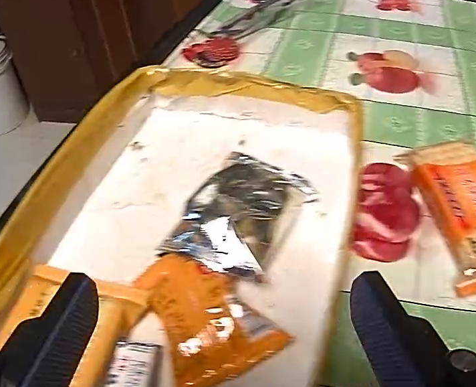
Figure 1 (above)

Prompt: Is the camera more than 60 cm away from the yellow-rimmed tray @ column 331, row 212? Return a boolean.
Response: False

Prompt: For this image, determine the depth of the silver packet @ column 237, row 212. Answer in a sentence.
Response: The range from the camera to the silver packet @ column 237, row 212 is 23.9 cm.

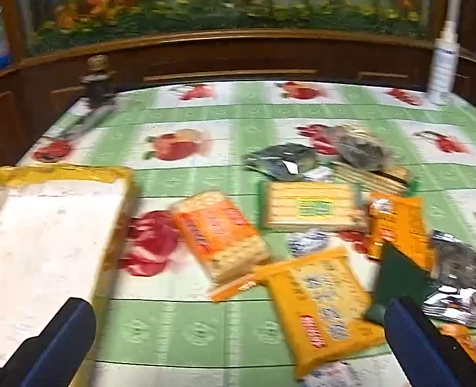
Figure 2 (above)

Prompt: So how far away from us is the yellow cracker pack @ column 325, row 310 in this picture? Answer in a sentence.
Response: The distance between the lens and the yellow cracker pack @ column 325, row 310 is 22.7 cm.

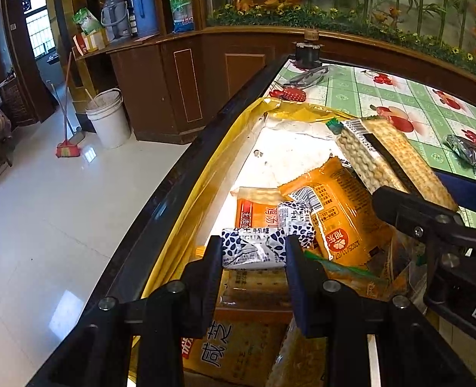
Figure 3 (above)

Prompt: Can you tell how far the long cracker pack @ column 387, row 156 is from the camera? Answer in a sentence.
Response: The z-distance from the camera to the long cracker pack @ column 387, row 156 is 11.3 cm.

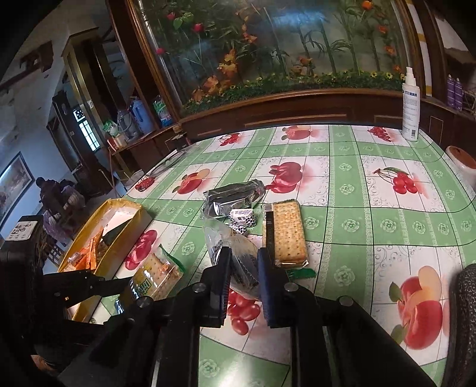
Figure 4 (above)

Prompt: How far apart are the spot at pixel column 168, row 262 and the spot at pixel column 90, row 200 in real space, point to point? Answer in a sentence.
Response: The vector from the spot at pixel column 168, row 262 to the spot at pixel column 90, row 200 has a length of 456.6 cm.

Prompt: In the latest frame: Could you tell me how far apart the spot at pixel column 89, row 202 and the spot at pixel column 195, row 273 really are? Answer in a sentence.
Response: The vector from the spot at pixel column 89, row 202 to the spot at pixel column 195, row 273 has a length of 452.9 cm.

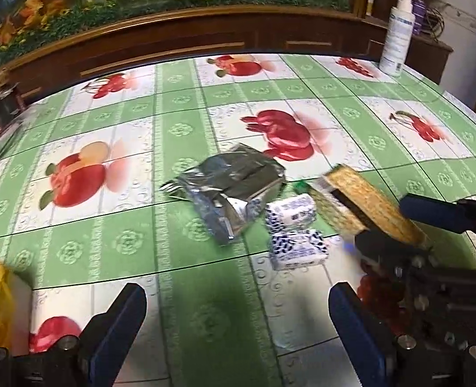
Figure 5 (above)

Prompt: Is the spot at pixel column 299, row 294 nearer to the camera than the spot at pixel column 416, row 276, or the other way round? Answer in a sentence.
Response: Of the two, the spot at pixel column 416, row 276 and the spot at pixel column 299, row 294, the one nearest the camera is the spot at pixel column 416, row 276.

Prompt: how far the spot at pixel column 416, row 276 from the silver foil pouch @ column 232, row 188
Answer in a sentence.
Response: The estimated distance from the silver foil pouch @ column 232, row 188 to the spot at pixel column 416, row 276 is 12.1 cm.

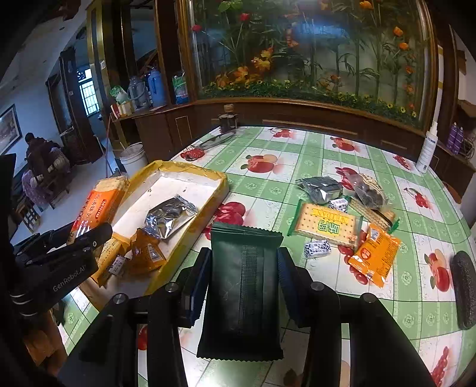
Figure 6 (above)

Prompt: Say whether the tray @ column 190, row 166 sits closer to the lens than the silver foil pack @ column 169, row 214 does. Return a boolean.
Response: False

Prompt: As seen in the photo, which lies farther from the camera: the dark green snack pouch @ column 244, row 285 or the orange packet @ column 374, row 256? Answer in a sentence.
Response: In this photo, of the dark green snack pouch @ column 244, row 285 and the orange packet @ column 374, row 256, the more distant one is the orange packet.

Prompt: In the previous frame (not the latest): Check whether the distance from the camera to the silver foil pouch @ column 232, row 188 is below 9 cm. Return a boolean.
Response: False

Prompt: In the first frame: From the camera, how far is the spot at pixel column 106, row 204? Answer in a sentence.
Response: The camera's distance to the spot at pixel column 106, row 204 comes out to 28.7 cm.

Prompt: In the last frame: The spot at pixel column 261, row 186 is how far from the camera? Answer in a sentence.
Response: The distance between the lens and the spot at pixel column 261, row 186 is 34.7 cm.

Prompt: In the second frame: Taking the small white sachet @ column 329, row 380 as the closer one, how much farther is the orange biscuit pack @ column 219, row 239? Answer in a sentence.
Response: The depth offset of the orange biscuit pack @ column 219, row 239 relative to the small white sachet @ column 329, row 380 is 9.8 cm.

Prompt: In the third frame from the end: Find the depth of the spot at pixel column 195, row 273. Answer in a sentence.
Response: The depth of the spot at pixel column 195, row 273 is 21.1 cm.

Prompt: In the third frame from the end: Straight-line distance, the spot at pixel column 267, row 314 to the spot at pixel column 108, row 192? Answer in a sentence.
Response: As the crow flies, the spot at pixel column 267, row 314 to the spot at pixel column 108, row 192 is 404.6 cm.

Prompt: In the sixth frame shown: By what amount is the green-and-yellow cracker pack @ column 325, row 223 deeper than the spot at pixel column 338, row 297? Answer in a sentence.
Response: The additional distance from the camera to the green-and-yellow cracker pack @ column 325, row 223, beyond the spot at pixel column 338, row 297, is 17.0 cm.

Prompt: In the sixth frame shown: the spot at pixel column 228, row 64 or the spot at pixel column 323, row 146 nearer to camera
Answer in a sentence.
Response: Of the spot at pixel column 228, row 64 and the spot at pixel column 323, row 146, the lower depth value goes to the spot at pixel column 323, row 146.

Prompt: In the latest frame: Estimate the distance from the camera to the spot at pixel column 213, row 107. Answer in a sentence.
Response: Measured from the camera, the spot at pixel column 213, row 107 is 122.8 cm away.

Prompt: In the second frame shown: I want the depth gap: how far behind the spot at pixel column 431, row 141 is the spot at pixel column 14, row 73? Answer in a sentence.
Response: The spot at pixel column 14, row 73 is more remote from the camera than the spot at pixel column 431, row 141 by 69.0 cm.

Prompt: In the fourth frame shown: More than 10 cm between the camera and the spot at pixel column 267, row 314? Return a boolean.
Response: False

